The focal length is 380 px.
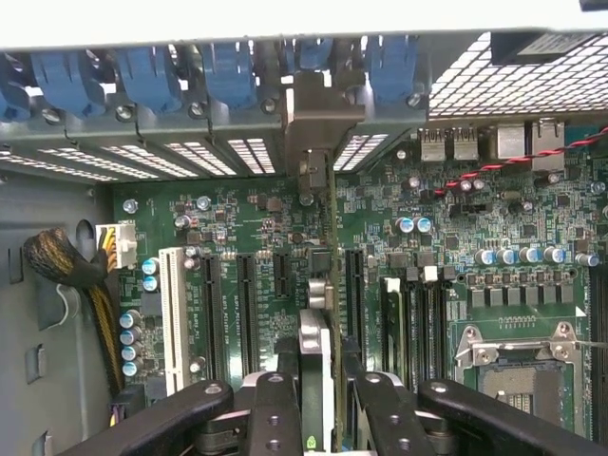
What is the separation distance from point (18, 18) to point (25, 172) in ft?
0.348

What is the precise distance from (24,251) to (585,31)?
0.192 m

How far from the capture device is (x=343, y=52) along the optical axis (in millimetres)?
99

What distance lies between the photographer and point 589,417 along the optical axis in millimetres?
221

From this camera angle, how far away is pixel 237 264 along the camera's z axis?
213 millimetres

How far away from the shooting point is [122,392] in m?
0.206

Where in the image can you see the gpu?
(319, 284)

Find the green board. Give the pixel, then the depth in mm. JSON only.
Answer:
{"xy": [456, 237], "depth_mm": 216}

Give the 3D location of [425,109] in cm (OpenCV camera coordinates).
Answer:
(3.5, -3.5, 10.7)

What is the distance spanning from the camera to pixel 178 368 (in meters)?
0.204

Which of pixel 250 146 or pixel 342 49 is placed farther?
pixel 250 146

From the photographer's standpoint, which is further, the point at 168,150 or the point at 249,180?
the point at 249,180

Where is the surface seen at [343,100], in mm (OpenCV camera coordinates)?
(11, -36, 101)

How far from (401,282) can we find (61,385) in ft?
0.571

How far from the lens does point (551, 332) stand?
0.219 meters

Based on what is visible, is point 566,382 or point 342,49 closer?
point 342,49

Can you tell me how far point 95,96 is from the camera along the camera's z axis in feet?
0.317

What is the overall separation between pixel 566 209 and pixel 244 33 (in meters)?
0.227

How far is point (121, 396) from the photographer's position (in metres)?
0.203
